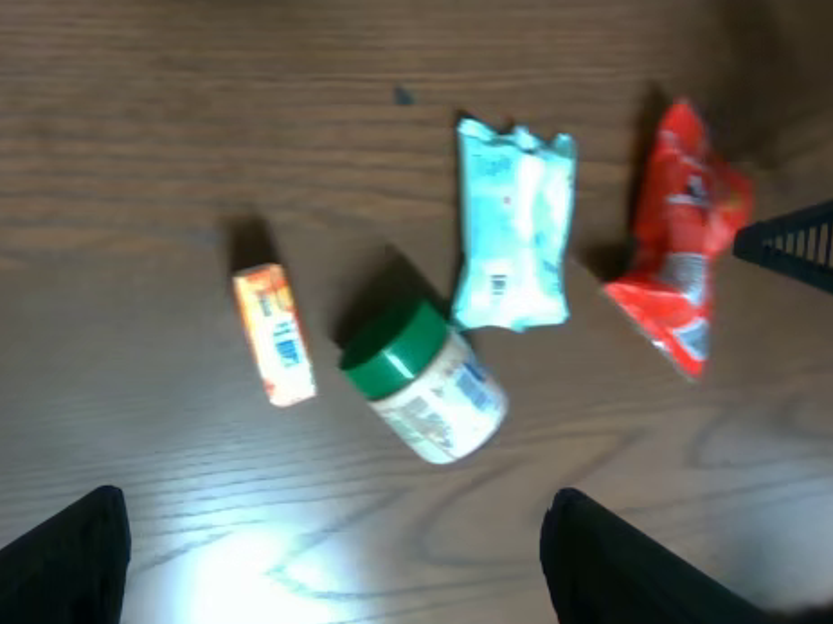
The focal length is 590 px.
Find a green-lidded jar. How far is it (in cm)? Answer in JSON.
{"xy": [409, 364], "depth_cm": 31.7}
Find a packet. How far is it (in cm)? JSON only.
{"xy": [517, 169], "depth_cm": 36.9}
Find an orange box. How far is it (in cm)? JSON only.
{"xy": [265, 301], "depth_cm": 30.7}
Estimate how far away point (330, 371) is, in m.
0.38
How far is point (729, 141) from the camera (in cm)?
43.8
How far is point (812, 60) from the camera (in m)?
0.45
